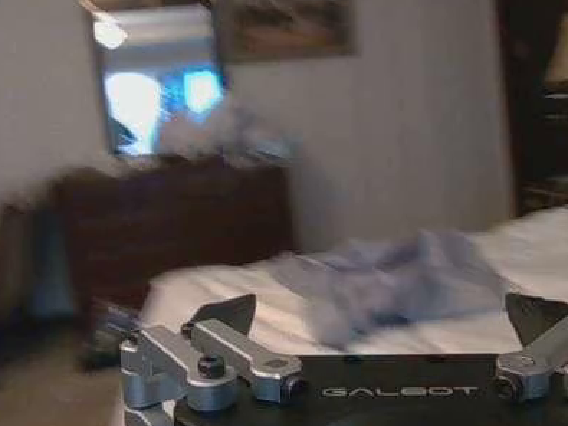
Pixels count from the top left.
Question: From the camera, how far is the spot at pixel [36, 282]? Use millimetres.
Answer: 3439 millimetres.

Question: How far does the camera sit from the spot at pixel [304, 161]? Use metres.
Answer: 3.583 metres.

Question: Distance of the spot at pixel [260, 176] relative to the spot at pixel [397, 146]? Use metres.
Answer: 1.088 metres.

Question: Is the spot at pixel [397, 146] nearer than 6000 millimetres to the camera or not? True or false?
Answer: True.

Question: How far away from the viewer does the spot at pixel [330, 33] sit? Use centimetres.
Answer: 348.2 centimetres.

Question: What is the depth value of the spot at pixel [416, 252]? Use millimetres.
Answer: 1241 millimetres.

